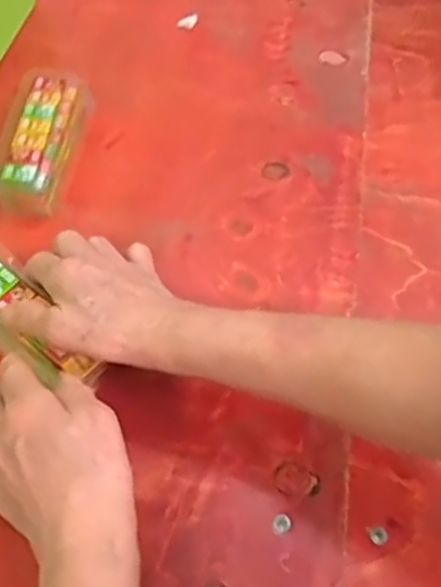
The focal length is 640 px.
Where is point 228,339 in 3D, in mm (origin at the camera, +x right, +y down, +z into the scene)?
(4, 25, 348)

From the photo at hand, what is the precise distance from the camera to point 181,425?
41.3 cm

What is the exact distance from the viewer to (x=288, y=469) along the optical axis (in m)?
0.40

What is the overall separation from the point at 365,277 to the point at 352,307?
30 millimetres

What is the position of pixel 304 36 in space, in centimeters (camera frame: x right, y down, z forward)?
(8.6, -25.8, 65.4)

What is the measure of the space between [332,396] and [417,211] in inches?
9.77

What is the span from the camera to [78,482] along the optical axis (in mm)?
298

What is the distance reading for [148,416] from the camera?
417 millimetres

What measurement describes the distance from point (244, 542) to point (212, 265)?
0.21m

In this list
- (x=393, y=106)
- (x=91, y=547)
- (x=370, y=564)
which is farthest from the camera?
(x=393, y=106)

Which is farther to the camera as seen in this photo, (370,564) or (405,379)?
(370,564)

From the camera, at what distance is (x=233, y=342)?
1.138ft

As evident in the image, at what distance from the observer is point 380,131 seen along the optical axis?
57.2 centimetres

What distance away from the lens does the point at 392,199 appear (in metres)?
0.53

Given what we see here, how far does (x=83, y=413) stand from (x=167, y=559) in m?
0.11

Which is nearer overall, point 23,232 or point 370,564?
point 370,564

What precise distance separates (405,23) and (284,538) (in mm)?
548

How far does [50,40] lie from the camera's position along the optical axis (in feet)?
2.11

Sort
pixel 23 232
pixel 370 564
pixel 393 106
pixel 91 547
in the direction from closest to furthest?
pixel 91 547 < pixel 370 564 < pixel 23 232 < pixel 393 106

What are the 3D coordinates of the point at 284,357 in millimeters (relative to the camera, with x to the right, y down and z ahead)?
(35, 35, 338)

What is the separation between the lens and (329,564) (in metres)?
0.36

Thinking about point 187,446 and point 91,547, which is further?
point 187,446

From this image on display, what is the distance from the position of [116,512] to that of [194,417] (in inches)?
4.96
